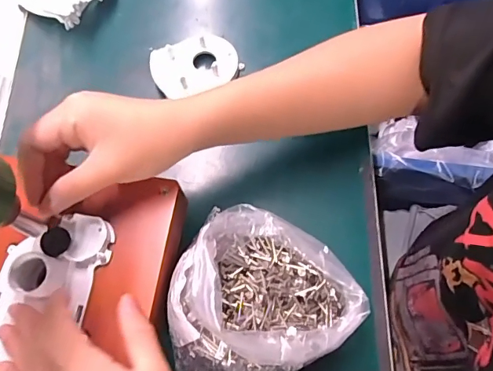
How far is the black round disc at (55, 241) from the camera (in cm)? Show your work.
Endpoints: (44, 253), (67, 230)
Physical span ≈ 2.2 cm
Apparent span = √((67 − 44)² + (253 − 230)²) = 33 px
Focal length ≈ 440 px
Distance = focal length × physical span / apparent span = 440 × 2.2 / 33 = 29.3 cm
